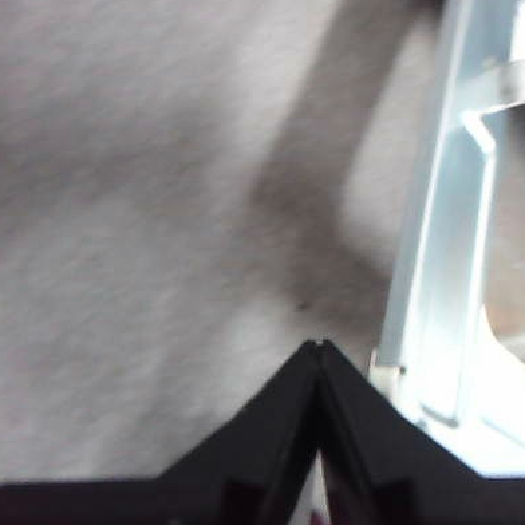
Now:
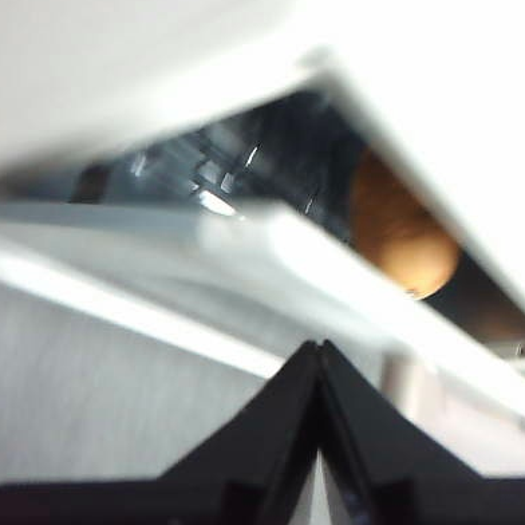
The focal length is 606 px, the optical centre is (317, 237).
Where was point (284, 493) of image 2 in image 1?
on the gripper
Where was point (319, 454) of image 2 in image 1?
on the gripper
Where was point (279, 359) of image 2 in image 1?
out of view
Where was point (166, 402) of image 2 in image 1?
[522, 238]
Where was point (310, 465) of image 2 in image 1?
on the gripper
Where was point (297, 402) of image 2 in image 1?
on the gripper
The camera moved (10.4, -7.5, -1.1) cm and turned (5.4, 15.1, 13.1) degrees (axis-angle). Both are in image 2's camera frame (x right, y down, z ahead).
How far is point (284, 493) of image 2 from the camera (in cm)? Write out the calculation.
Same point in image 1: it moves with the camera, so can't triangulate
Depth ≈ 8.6 cm
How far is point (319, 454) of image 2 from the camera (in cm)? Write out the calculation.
Same point in image 1: it moves with the camera, so can't triangulate
Depth ≈ 11.8 cm
